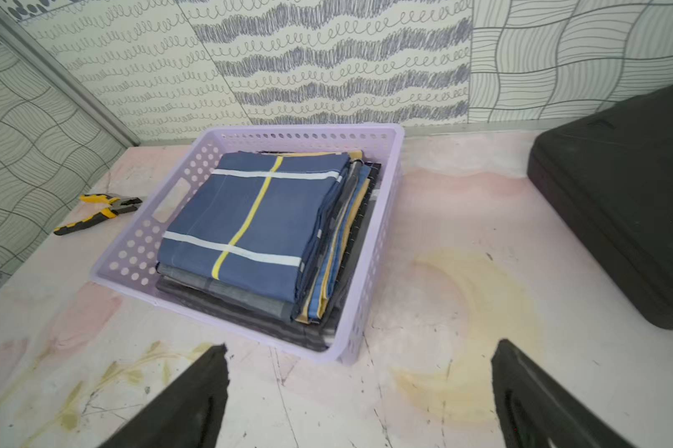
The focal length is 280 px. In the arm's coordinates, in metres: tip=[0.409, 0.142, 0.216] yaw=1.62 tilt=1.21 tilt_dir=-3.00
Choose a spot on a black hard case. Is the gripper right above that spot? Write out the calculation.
Black hard case: pixel (652, 191)
Going straight down, the gripper lands at: (415, 425)
Gap right in the picture ≈ 0.237 m
Gap up in the picture ≈ 0.148 m
Picture right, in the arm's axes = (cos(yaw), sin(yaw)) = (cos(1.62), sin(1.62)) = (-0.049, 0.999)
Picture up, in the arm's axes = (-sin(yaw), cos(yaw)) = (-0.999, -0.049)
Move = gap right * picture right + gap up * picture up = 0.237 * (-0.049, 0.999) + 0.148 * (-0.999, -0.049) = (-0.159, 0.230) m
New position = tip + move = (0.409, 0.142) + (-0.159, 0.230) = (0.250, 0.372) m
Length of the move = sqrt((-0.159)^2 + 0.230^2) = 0.280 m
Lined up (within 0.02 m)? 0.280 >= 0.02, so no
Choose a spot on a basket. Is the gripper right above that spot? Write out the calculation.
Basket: pixel (370, 256)
Going straight down, the gripper lands at: (415, 425)
Gap right in the picture ≈ -0.018 m
Gap up in the picture ≈ 0.105 m
Picture right, in the arm's axes = (cos(yaw), sin(yaw)) = (cos(1.62), sin(1.62)) = (-0.049, 0.999)
Picture up, in the arm's axes = (-sin(yaw), cos(yaw)) = (-0.999, -0.049)
Move = gap right * picture right + gap up * picture up = -0.018 * (-0.049, 0.999) + 0.105 * (-0.999, -0.049) = (-0.104, -0.023) m
New position = tip + move = (0.409, 0.142) + (-0.104, -0.023) = (0.305, 0.119) m
Length of the move = sqrt((-0.104)^2 + (-0.023)^2) = 0.107 m
Lined up (within 0.02 m)? 0.107 >= 0.02, so no
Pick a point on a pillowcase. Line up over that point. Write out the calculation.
Pillowcase: pixel (255, 221)
Going straight down, the gripper lands at: (415, 425)
Gap right in the picture ≈ -0.164 m
Gap up in the picture ≈ 0.184 m
Picture right, in the arm's axes = (cos(yaw), sin(yaw)) = (cos(1.62), sin(1.62)) = (-0.049, 0.999)
Picture up, in the arm's axes = (-sin(yaw), cos(yaw)) = (-0.999, -0.049)
Move = gap right * picture right + gap up * picture up = -0.164 * (-0.049, 0.999) + 0.184 * (-0.999, -0.049) = (-0.176, -0.173) m
New position = tip + move = (0.409, 0.142) + (-0.176, -0.173) = (0.233, -0.031) m
Length of the move = sqrt((-0.176)^2 + (-0.173)^2) = 0.247 m
Lined up already (within 0.02 m)? 0.247 >= 0.02, so no
